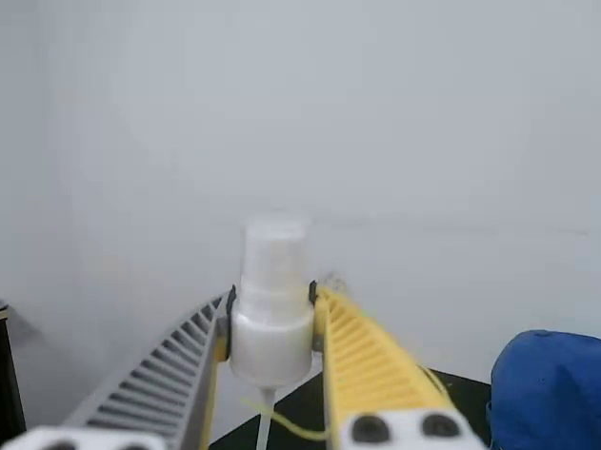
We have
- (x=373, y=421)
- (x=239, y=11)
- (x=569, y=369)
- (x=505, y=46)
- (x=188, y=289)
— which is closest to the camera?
(x=373, y=421)

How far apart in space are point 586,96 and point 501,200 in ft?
0.571

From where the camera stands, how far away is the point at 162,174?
3.577ft

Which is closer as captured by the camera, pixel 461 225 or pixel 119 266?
pixel 461 225

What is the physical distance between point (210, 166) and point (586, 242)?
73.1 cm

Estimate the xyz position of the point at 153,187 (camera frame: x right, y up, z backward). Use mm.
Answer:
(-384, 97, -1125)

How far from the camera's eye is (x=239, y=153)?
92.9cm

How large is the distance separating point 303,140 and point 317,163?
54mm

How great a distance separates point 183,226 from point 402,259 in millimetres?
593

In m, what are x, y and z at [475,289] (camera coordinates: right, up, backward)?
(0.282, -0.104, -0.708)

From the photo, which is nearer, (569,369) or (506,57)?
(569,369)

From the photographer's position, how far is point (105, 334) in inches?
58.09

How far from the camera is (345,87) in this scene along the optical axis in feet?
2.505

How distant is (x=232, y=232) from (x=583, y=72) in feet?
2.338

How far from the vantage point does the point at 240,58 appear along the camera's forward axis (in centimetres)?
87.2

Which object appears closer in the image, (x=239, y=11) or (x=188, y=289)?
(x=239, y=11)

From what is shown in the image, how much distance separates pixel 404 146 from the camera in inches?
28.62

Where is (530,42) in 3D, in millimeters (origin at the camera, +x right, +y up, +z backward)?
(321, 256, -612)

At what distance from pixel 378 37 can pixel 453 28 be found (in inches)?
4.67

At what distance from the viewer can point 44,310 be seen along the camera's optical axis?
1560 millimetres

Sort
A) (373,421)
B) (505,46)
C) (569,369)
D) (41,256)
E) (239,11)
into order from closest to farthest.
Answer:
(373,421) < (569,369) < (505,46) < (239,11) < (41,256)

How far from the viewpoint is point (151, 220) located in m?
1.165

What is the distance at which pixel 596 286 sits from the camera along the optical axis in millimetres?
619
